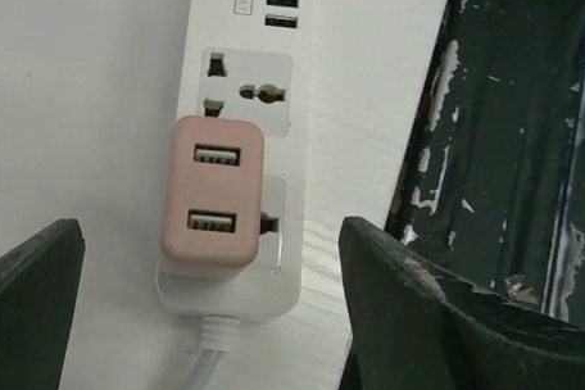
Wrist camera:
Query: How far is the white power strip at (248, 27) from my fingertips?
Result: Approximately 9.8 centimeters.
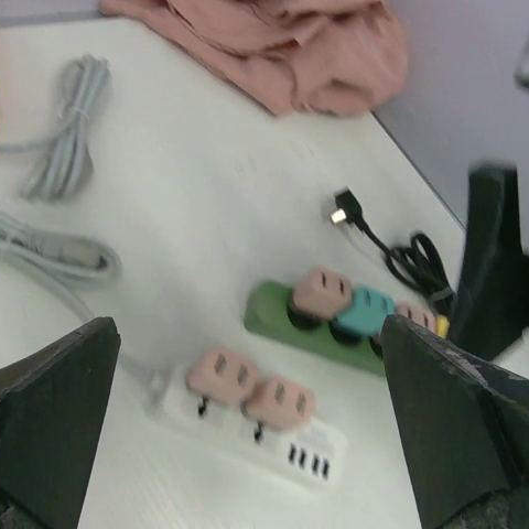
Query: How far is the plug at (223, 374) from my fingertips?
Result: Approximately 19.6 centimeters.
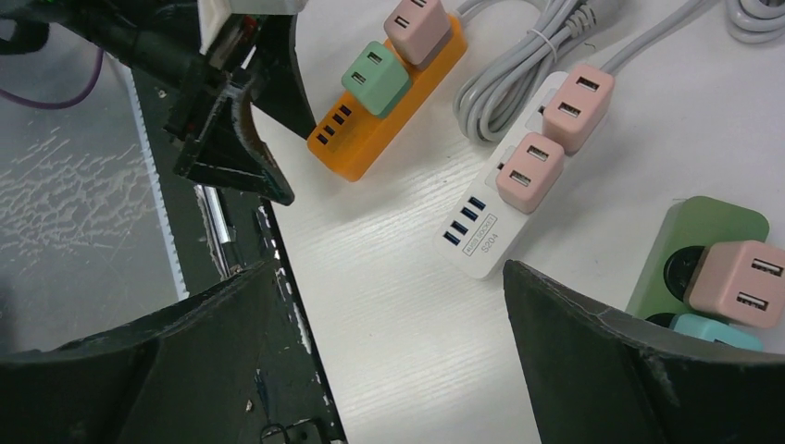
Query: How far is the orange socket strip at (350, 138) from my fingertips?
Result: Approximately 20.6 centimeters.
